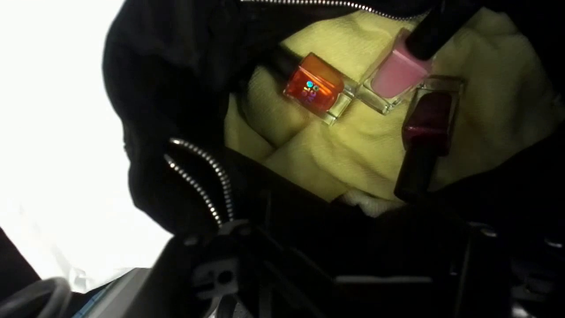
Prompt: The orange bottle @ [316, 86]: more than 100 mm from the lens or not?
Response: Yes

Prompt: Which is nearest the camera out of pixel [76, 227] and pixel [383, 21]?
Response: pixel [383, 21]

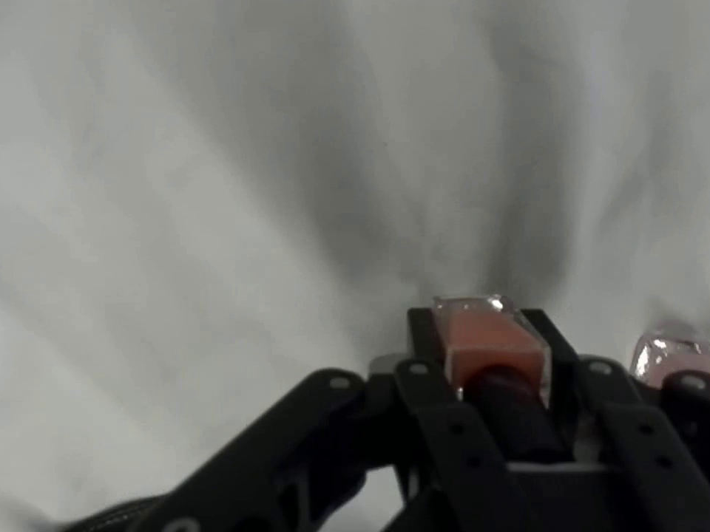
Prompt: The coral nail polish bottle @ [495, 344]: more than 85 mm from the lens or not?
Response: Yes

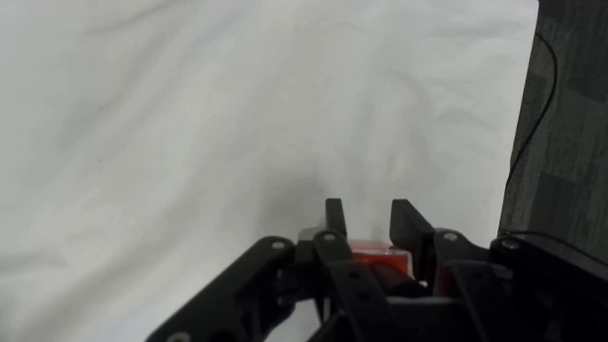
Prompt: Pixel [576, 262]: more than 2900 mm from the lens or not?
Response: No

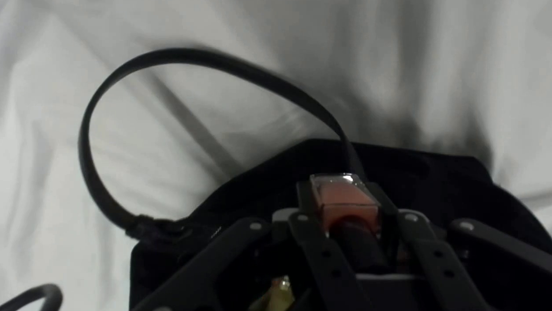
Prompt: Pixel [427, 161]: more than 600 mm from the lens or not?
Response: No

